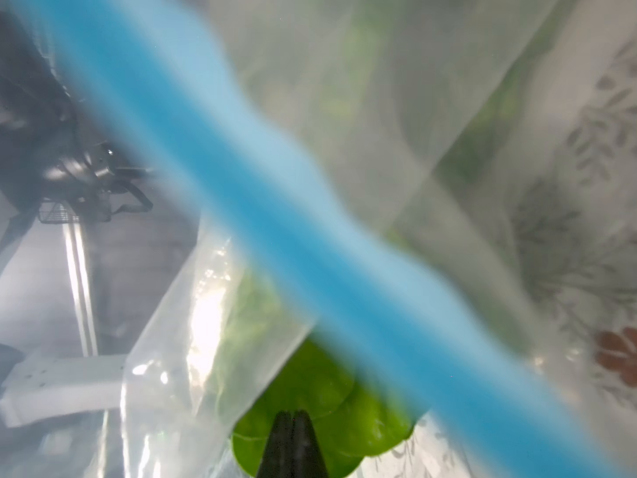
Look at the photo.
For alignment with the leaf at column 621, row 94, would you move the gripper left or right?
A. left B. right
B
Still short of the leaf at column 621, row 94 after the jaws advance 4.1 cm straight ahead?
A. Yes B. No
B
